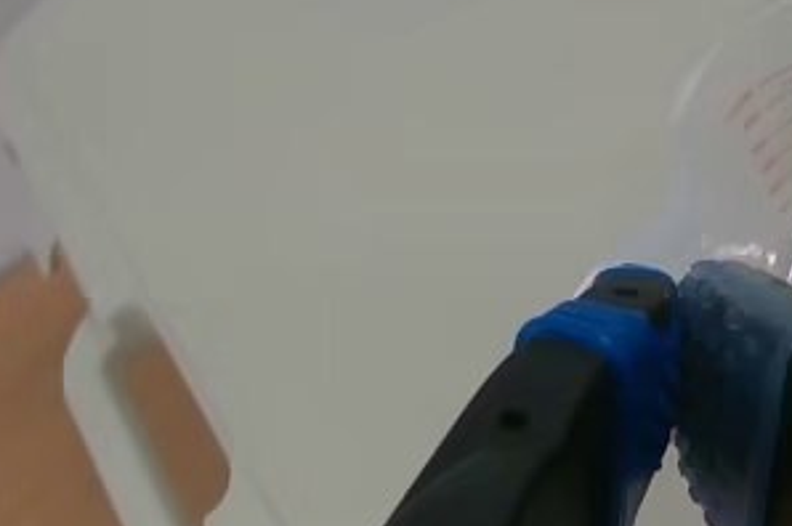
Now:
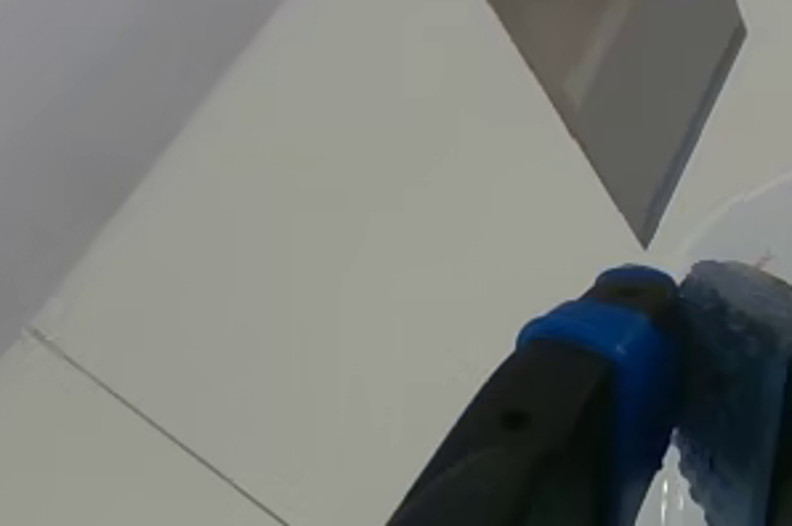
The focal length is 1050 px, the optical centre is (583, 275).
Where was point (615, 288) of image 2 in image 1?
on the gripper
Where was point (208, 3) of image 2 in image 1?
out of view
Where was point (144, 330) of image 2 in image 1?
out of view
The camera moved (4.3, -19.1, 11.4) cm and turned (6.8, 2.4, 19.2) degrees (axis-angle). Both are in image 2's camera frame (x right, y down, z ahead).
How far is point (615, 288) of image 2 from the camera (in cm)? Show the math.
In image 1: it moves with the camera, so can't triangulate
Estimated depth ~ 12.2 cm
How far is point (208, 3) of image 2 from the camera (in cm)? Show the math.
In image 1: out of view, so can't triangulate
Estimated depth ~ 64.6 cm
